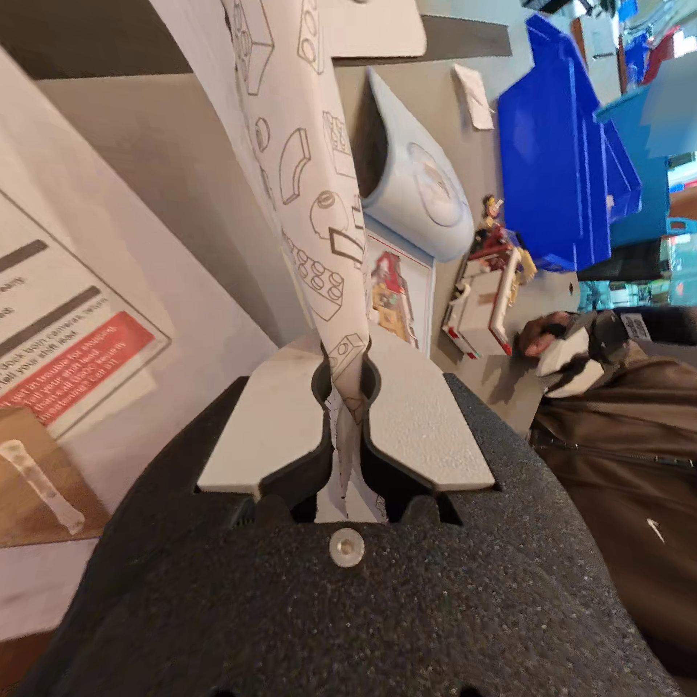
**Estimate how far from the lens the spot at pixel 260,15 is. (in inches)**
2.7 in

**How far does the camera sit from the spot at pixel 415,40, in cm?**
33.6 cm

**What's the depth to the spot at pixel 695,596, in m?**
0.314 m

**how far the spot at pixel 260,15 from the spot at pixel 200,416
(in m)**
0.099 m

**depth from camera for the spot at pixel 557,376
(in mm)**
412 mm

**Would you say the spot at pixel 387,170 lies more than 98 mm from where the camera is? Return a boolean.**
true

